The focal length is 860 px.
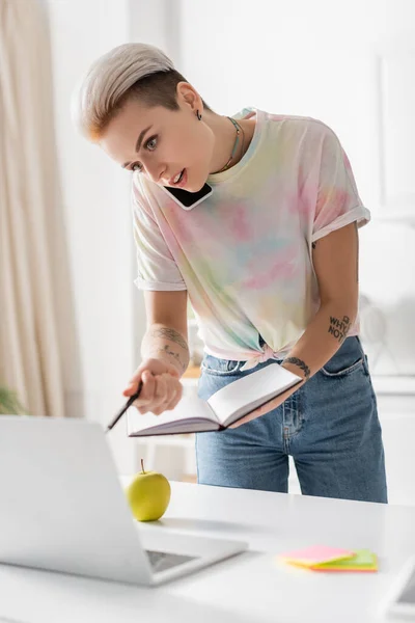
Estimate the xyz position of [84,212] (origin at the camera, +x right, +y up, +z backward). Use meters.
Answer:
(-0.53, 0.43, -3.73)

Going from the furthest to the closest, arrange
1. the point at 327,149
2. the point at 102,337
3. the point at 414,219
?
the point at 102,337, the point at 414,219, the point at 327,149

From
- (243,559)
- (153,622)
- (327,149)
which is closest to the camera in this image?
(153,622)

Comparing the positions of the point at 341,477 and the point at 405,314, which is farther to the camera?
the point at 405,314

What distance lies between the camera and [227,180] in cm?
163

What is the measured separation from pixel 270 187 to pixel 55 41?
8.10ft

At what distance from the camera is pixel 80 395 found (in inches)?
148

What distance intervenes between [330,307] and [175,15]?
2.61 meters

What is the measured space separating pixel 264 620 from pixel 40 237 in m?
2.94

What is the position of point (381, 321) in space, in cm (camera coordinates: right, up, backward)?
(68, -4, -334)

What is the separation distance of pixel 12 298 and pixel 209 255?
2.04m

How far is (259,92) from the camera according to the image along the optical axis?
11.8 feet

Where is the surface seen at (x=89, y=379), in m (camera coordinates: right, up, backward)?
(-0.52, -0.30, -3.76)

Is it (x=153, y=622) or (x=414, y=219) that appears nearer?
(x=153, y=622)

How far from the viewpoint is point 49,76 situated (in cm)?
379

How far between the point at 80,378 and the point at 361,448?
2.29 metres

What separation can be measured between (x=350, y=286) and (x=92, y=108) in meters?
0.57

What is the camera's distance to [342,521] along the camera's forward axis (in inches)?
49.2

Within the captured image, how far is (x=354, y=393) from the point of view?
66.1 inches

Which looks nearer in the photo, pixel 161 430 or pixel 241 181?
pixel 161 430

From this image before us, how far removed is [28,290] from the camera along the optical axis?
11.8ft

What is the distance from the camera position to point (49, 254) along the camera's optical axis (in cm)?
377

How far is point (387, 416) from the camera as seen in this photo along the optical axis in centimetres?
309
